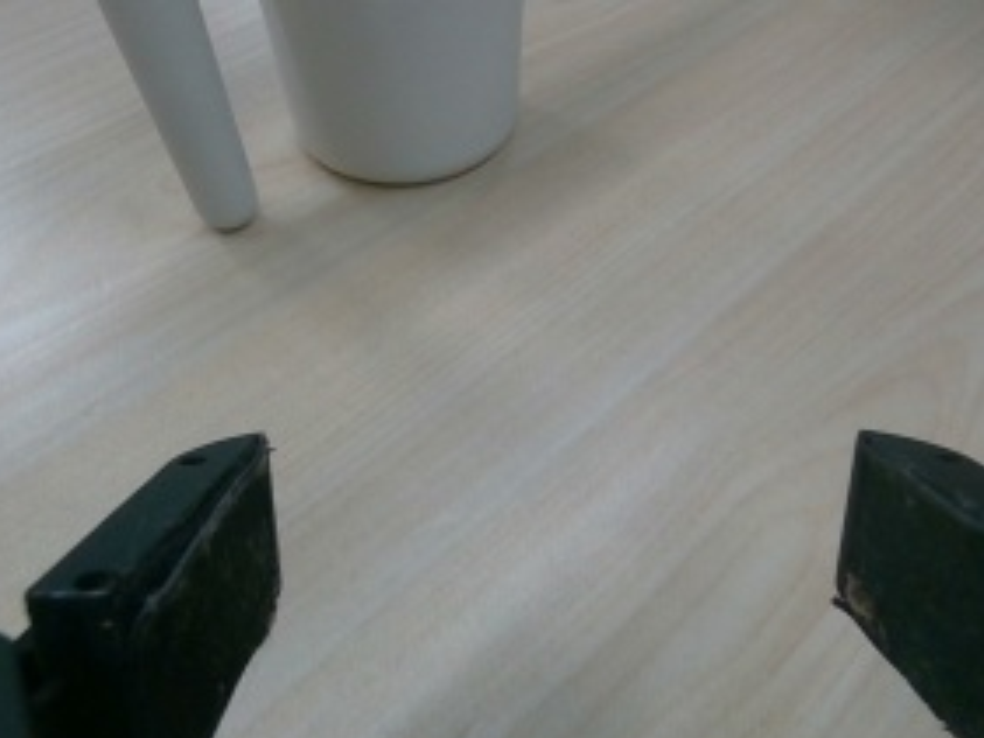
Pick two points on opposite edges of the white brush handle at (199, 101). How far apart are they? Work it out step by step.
Actual size ≈ 1.8 cm
Endpoints: (157, 121), (223, 90)
Apparent size = √((223 - 157)² + (121 - 90)²) = 73 px
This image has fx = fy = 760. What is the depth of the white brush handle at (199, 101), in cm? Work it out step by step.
Depth = focal length × actual size / apparent size = 760 × 1.8 / 73 = 18.7 cm
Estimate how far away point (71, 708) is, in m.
0.065
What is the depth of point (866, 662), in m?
0.142
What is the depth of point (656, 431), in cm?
17.4
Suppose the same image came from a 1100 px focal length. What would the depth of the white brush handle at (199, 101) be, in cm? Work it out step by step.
Depth = focal length × actual size / apparent size = 1100 × 1.8 / 73 = 27.1 cm
